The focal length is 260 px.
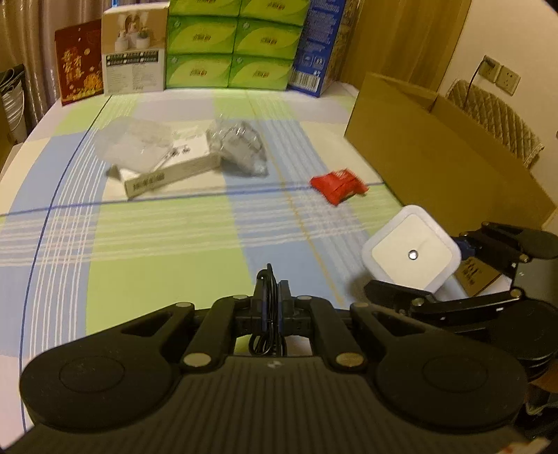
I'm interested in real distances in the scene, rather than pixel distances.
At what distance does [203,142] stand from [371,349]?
0.284m

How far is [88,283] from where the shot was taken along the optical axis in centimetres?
17.6

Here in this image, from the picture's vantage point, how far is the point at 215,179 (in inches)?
11.36

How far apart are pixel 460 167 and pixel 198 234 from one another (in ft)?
0.933

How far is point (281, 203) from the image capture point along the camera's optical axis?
0.286 meters

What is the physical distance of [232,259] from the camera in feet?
0.745

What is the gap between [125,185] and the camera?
23.2 cm

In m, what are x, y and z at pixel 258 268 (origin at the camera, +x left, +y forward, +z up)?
(0.015, 0.227, -0.041)

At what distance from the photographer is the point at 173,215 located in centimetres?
24.4

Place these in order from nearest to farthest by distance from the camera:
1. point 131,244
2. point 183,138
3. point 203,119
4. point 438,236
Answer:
1. point 438,236
2. point 131,244
3. point 183,138
4. point 203,119

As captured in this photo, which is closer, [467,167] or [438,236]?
[438,236]

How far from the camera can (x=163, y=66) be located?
1.278 ft

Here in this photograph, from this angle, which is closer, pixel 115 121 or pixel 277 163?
pixel 115 121

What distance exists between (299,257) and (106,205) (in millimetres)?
207

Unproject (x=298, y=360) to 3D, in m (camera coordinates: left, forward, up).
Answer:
(-0.006, 0.060, -0.036)

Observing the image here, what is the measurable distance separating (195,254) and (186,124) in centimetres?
23.2

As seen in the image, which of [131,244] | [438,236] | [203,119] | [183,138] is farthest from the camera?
[203,119]

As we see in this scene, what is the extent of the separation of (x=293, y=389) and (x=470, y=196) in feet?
0.913

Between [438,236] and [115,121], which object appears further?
[115,121]

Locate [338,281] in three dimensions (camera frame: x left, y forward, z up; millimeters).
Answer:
(-59, 233, -55)

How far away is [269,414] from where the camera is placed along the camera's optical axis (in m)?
0.042

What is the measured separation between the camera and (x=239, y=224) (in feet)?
0.835

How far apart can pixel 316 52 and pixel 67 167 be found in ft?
1.630
